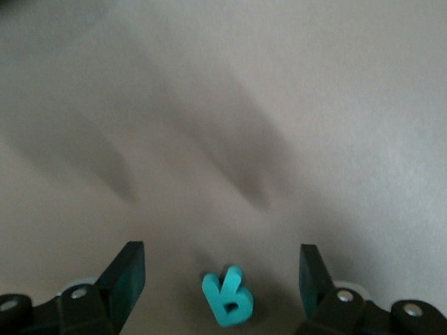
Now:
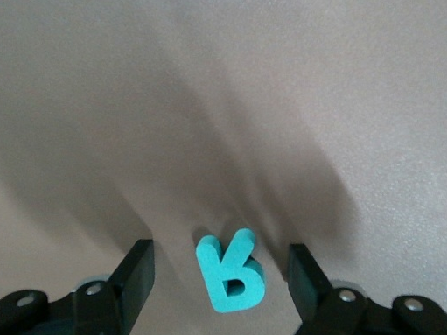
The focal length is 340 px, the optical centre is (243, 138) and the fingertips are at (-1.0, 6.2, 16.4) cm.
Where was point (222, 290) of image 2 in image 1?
[223, 310]
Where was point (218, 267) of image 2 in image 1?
[218, 296]
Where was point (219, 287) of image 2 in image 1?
[220, 309]
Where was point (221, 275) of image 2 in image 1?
[221, 300]
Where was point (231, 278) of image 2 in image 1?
[228, 302]
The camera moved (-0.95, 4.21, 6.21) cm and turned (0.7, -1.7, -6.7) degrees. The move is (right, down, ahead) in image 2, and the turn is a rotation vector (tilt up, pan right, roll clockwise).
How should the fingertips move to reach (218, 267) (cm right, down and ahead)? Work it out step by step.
Match in image 1: (218, 296)
Lens distortion: small
Corrected for the turn = (218, 296) rotated by (-0.7, 1.7, 6.7) degrees = (209, 297)
Shift in y = 297 - 267 = 30 px
Pixels from centre = 297 - 138 = 159 px
Depth = (focal length * move down - pixels from centre * move ahead) / shift = (340 * 4.21 - 159 * 6.21) / 30 = (1431.4 - 987.39) / 30 = 444.01 / 30 = 14.8 cm
Right of the camera = (x - centre x) * depth / focal length = (218 - 243) * 14.8 / 340 = -1.1 cm
Down from the camera = (y - centre y) * depth / focal length = (267 - 138) * 14.8 / 340 = 5.6 cm
Offset = (right, down, depth) - fingertips = (-1.1, 5.6, 14.8) - (-1.0, 6.2, 16.4) = (-0.1, -0.6, -1.6) cm
Between the fingers? yes
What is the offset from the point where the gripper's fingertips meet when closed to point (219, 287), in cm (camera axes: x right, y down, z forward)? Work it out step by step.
Match in image 1: (220, 309)
Lens distortion: small
Corrected for the turn = (220, 309) rotated by (-0.7, 1.7, 6.7) degrees = (210, 311)
Shift in y = 311 - 287 = 24 px
Pixels from centre = 311 - 138 = 173 px
Depth = (focal length * move down - pixels from centre * move ahead) / shift = (340 * 4.21 - 173 * 6.21) / 24 = (1431.4 - 1074.33) / 24 = 357.07 / 24 = 14.9 cm
Right of the camera = (x - centre x) * depth / focal length = (219 - 243) * 14.9 / 340 = -1.1 cm
Down from the camera = (y - centre y) * depth / focal length = (287 - 138) * 14.9 / 340 = 6.5 cm
Offset = (right, down, depth) - fingertips = (-1.1, 6.5, 14.9) - (-1.0, 6.2, 16.4) = (-0.1, 0.3, -1.5) cm
Between the fingers? yes
